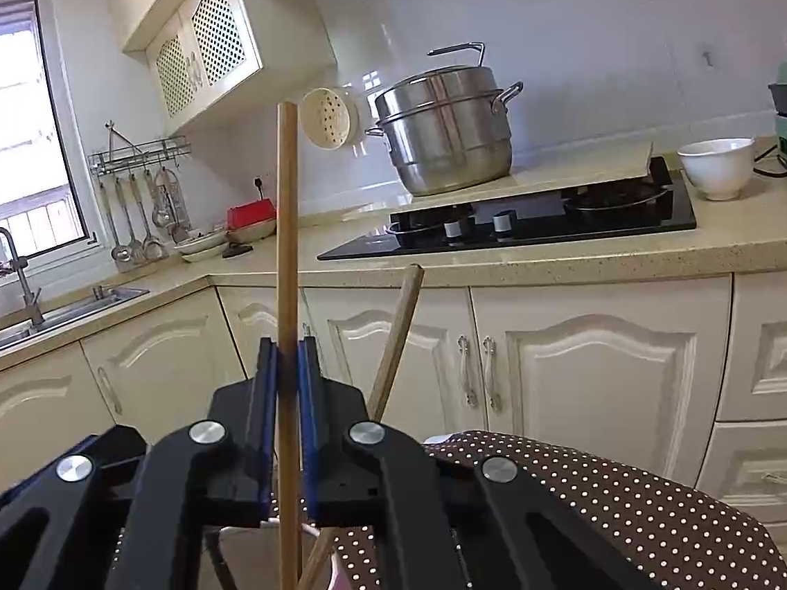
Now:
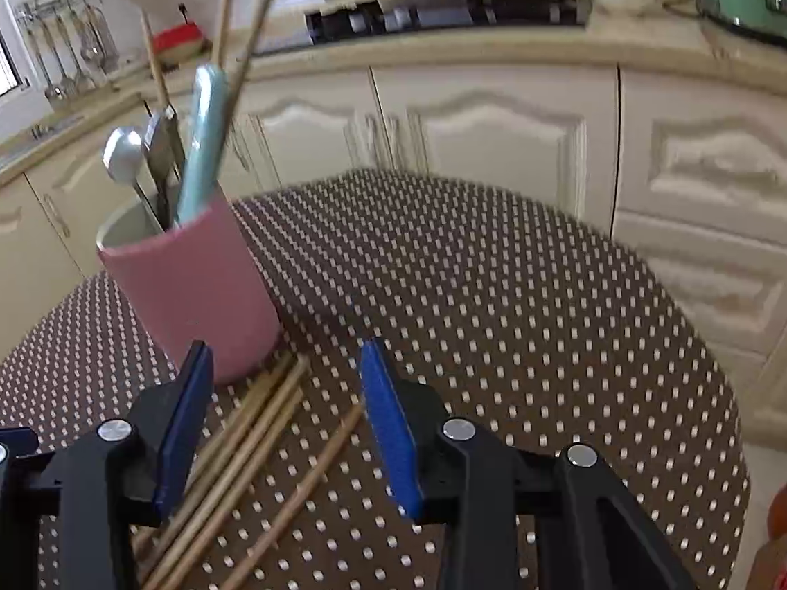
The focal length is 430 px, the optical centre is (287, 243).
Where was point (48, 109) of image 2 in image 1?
[113, 270]
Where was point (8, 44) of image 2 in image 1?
[79, 191]
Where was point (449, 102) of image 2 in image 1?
[552, 327]
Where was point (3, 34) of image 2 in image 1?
[75, 180]
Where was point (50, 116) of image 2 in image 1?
[114, 278]
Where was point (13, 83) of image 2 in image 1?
[80, 233]
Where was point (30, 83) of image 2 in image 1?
[98, 238]
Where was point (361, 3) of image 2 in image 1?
[455, 205]
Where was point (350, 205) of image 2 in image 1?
hidden
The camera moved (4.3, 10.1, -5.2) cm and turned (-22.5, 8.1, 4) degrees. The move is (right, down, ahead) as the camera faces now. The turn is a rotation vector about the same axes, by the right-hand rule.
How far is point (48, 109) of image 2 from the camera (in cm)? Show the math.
Match in image 1: (113, 270)
Lens distortion: too large to triangulate
Estimated depth ≈ 149.7 cm
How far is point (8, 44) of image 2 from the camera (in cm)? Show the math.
Match in image 1: (79, 191)
Lens distortion: too large to triangulate
Estimated depth ≈ 135.3 cm
